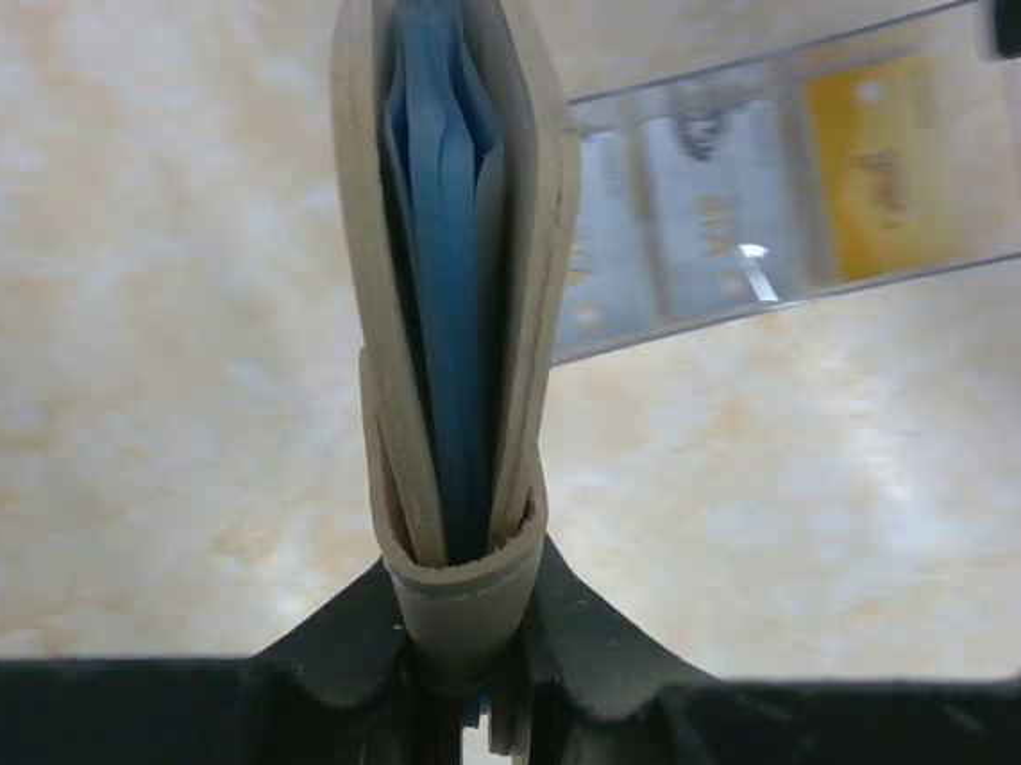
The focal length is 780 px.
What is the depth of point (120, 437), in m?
0.365
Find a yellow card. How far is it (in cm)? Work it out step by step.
Position in the image: (877, 120)
Endpoints: (865, 66), (902, 270)
Span in the image = √((902 − 865)² + (270 − 66)²) = 207 px
True span ≈ 8.6 cm
Distance from the camera = focal length × true span ÷ span in the image = 780 × 8.6 ÷ 207 = 32.4 cm
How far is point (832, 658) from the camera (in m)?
0.366
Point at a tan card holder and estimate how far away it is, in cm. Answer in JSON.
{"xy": [460, 599], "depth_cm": 8.2}
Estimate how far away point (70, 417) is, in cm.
36.5
